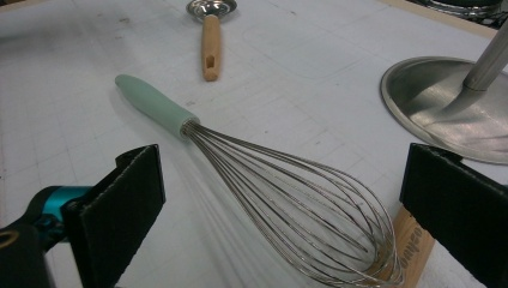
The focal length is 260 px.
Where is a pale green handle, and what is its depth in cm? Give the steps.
Pixel: (146, 99)
Opposite edges: (147, 115), (161, 94)
Span in pixels = sqrt((161 - 147)^2 + (115 - 94)^2) = 25 px
Actual span: about 2.3 cm
Depth = focal length * actual span / span in pixels = 260 * 2.3 / 25 = 23.9 cm
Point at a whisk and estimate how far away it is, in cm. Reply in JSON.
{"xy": [316, 213], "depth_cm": 17.3}
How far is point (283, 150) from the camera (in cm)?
21.1
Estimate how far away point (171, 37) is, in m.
0.349
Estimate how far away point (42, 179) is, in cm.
20.3
